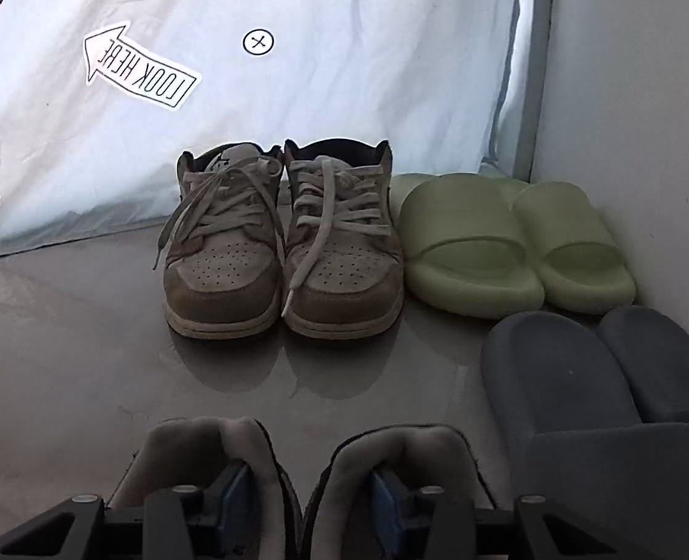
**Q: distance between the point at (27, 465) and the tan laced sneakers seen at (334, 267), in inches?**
about 9.7 in

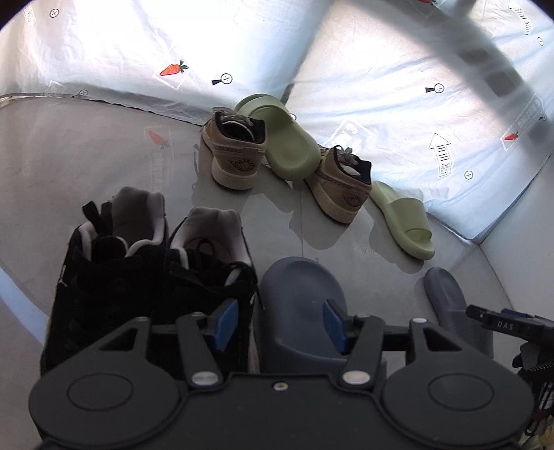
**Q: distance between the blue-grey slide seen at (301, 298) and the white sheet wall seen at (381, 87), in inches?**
about 20.3 in

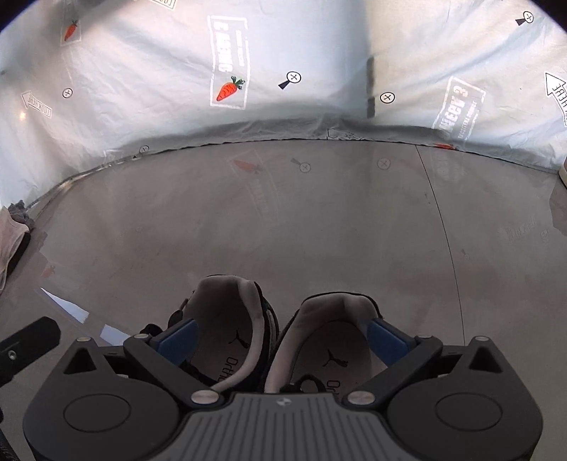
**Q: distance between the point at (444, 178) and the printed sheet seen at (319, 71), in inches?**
about 11.9 in

